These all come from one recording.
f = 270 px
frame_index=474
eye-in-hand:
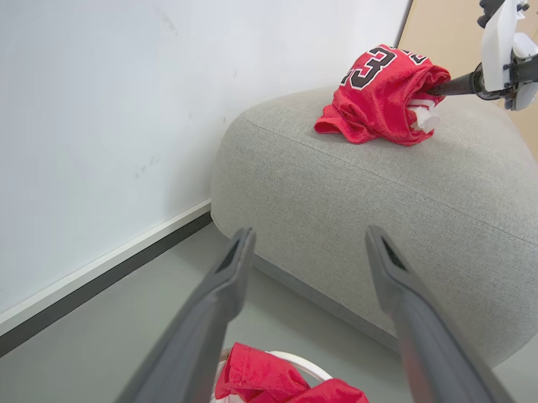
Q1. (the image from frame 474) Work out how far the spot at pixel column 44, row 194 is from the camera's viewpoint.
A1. 0.388 m.

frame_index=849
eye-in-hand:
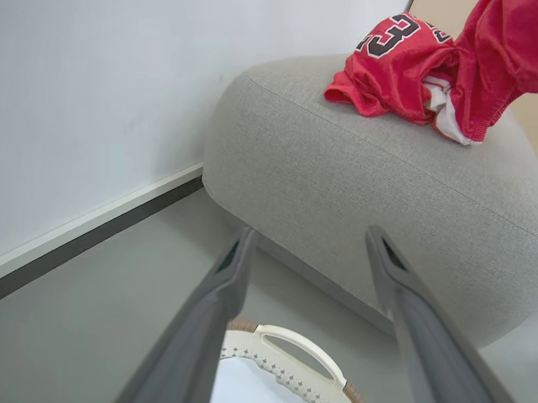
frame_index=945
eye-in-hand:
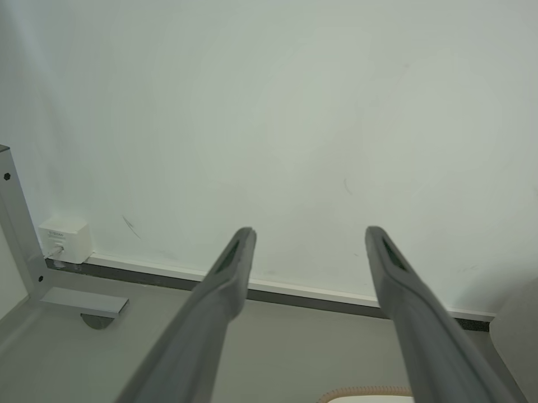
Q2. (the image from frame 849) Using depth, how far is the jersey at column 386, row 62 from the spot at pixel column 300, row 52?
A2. Estimated: 0.450 m.

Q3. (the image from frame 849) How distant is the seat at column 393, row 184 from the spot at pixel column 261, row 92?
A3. About 0.227 m.

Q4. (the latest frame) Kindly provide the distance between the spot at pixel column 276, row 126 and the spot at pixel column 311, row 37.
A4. That's roughly 0.162 m.

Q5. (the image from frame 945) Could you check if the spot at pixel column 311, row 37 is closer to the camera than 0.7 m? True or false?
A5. true

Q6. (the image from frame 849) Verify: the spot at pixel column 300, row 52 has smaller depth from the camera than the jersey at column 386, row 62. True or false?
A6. false

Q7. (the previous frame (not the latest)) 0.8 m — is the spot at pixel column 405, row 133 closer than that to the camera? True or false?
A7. true

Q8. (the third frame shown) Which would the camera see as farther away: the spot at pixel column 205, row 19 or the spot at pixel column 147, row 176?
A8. My answer is the spot at pixel column 147, row 176.

